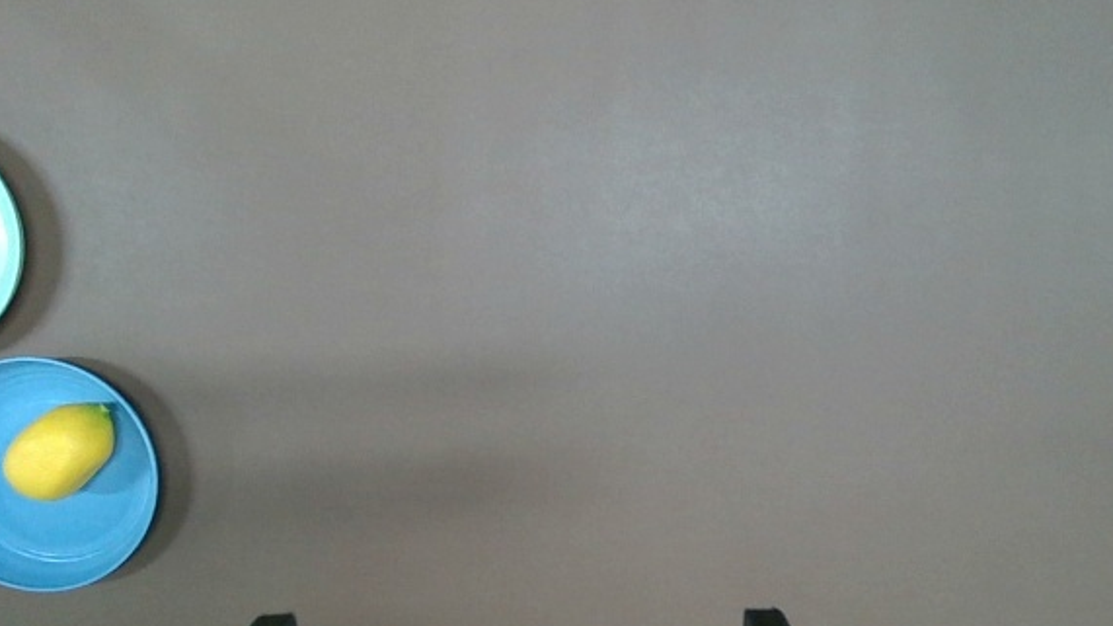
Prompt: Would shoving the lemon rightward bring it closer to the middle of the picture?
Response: yes

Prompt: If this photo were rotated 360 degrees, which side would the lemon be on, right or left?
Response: left

